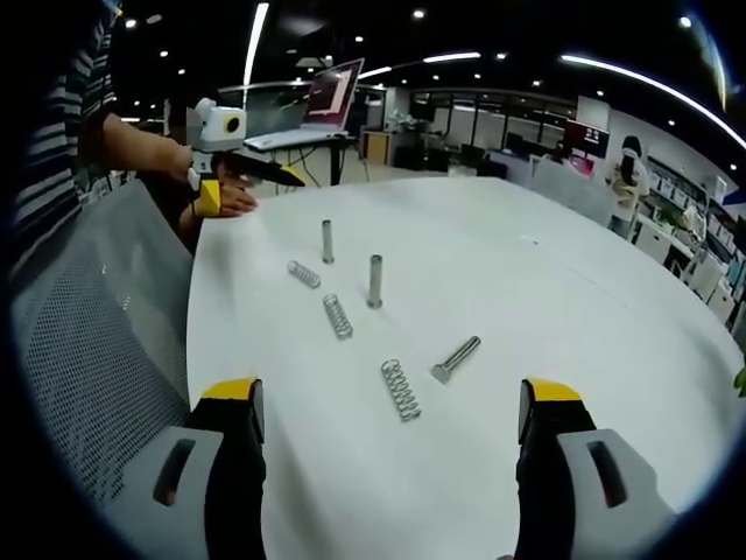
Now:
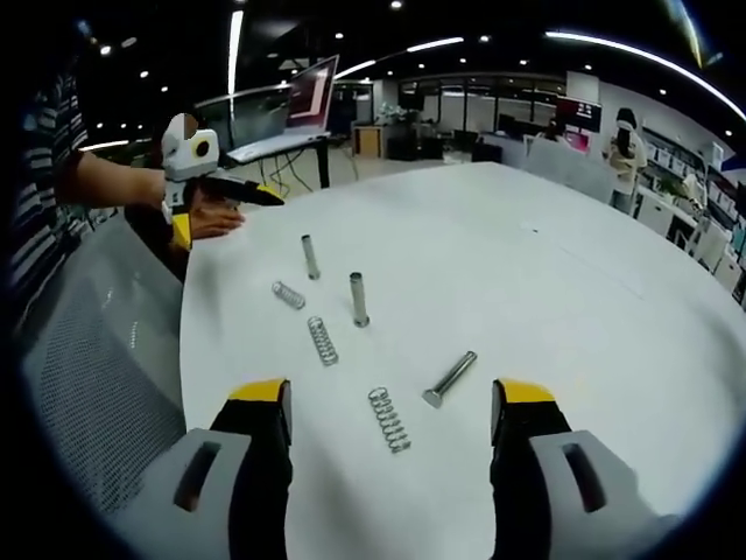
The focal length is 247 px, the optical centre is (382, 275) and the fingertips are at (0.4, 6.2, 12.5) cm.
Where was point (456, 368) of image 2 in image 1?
[463, 349]
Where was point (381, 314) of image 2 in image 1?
[393, 299]
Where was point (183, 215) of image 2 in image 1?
[213, 181]
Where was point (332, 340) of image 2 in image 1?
[347, 316]
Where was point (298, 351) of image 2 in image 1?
[312, 325]
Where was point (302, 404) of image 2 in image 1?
[315, 373]
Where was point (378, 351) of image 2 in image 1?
[389, 330]
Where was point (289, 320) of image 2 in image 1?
[304, 296]
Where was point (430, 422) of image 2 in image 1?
[438, 396]
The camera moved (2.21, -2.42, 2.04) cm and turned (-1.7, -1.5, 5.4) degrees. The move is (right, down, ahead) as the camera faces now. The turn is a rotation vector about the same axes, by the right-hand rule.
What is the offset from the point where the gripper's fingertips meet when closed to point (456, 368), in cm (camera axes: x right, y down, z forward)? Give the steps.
Match in image 1: (463, 349)
Lens distortion: too large to triangulate
Depth ≈ 19.0 cm
Right of the camera ≈ 6.2 cm
Down from the camera ≈ 7.8 cm
From the fingertips = (right, down, depth) - fingertips = (6.2, 7.8, 19.0) - (0.4, 6.2, 12.5) = (5.8, 1.6, 6.5) cm
If I closed now, would that point be between the fingertips? no
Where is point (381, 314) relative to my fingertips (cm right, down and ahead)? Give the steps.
Match in image 1: (393, 299)
Lens distortion: small
With the camera's turn undone = (393, 299) rotated by (1.7, 1.5, -5.4) degrees = (401, 290)
Disparity in y = 290 - 314 = -24 px
Pixels from centre = 290 - 275 = 15 px
Depth = (focal length · move down - pixels from centre · move ahead) / disparity = (247 · (-2.42) - 15 · 2.04) / (-24) = (-597.74 - 30.6) / (-24) = -628.34 / (-24) = 26.2 cm
Right of the camera = (x - centre x) · depth / focal length = (381 - 382) · 26.2 / 247 = -0.1 cm
Down from the camera = (y - centre y) · depth / focal length = (314 - 275) · 26.2 / 247 = 4.1 cm
From the fingertips = (right, down, depth) - fingertips = (-0.1, 4.1, 26.2) - (0.4, 6.2, 12.5) = (-0.5, -2.1, 13.7) cm
If I closed now, would that point be between the fingertips? no
